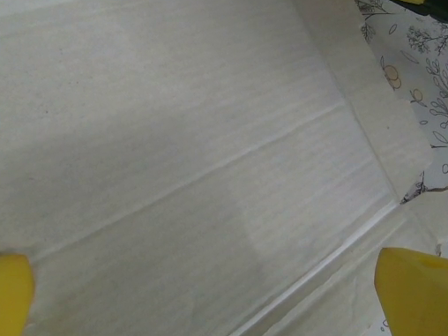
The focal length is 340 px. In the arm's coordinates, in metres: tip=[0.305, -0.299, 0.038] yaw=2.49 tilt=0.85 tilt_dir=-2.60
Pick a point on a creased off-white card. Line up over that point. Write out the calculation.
Creased off-white card: pixel (156, 124)
Spot straight below the gripper: (173, 266)
Error right in the image ≈ -0.008 m
Error up in the image ≈ 0.050 m
Image right, in the arm's axes = (cos(yaw), sin(yaw)) = (cos(2.49), sin(2.49)) = (-0.795, 0.606)
Image up, in the arm's axes = (-sin(yaw), cos(yaw)) = (-0.606, -0.795)
Move = error right × image right + error up × image up = -0.008 × (-0.795, 0.606) + 0.050 × (-0.606, -0.795) = (-0.024, -0.045) m
New position = tip + move = (0.305, -0.299) + (-0.024, -0.045) = (0.281, -0.344) m
Distance to move = √((-0.024)² + (-0.045)²) = 0.051 m
Lined up before moving (within 0.02 m)? 0.051 ≥ 0.02, so no
